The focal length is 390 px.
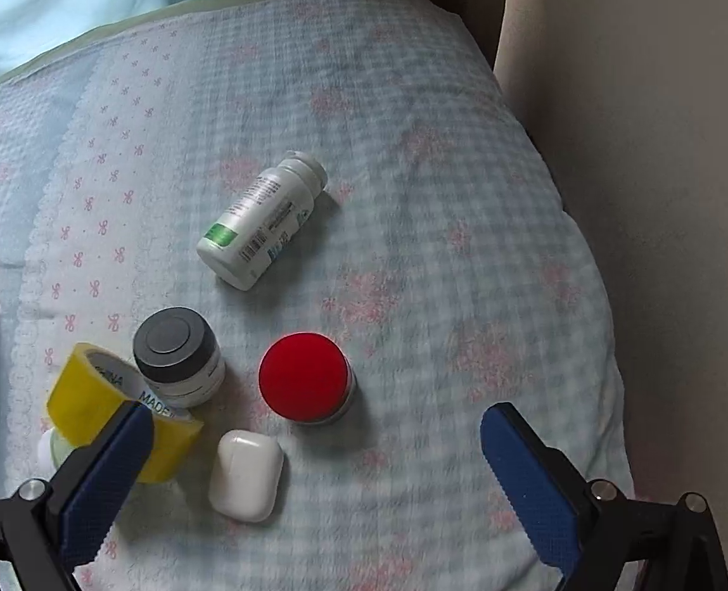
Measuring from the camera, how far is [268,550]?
0.21 meters

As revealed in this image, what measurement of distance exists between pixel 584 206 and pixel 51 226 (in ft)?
2.15

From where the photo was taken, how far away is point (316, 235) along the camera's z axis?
294mm

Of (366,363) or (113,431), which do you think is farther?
(366,363)

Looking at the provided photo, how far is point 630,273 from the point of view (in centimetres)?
40.5

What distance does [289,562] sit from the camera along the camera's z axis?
203 millimetres

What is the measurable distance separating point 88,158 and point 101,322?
0.20m

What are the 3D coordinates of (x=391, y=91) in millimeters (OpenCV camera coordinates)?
(34, -210, 364)

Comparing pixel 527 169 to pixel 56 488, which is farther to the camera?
pixel 527 169

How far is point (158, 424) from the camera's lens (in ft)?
0.57

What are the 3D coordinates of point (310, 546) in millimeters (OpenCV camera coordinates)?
(-29, 160, 209)

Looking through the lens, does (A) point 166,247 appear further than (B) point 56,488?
Yes

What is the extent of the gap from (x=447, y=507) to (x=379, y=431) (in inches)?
2.73

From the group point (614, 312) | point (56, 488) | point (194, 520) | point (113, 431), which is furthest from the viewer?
point (614, 312)

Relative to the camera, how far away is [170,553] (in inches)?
7.87

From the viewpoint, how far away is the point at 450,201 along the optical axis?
31.1 cm

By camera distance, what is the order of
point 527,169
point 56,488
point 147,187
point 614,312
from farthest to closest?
point 614,312 → point 527,169 → point 147,187 → point 56,488

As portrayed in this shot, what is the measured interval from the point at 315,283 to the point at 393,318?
2.44 inches

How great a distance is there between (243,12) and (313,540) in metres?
0.61

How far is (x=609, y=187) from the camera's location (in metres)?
0.42

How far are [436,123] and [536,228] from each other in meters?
0.14

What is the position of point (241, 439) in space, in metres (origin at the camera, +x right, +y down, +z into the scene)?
(-0.075, 0.091, 0.225)

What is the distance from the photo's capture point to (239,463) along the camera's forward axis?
217 mm
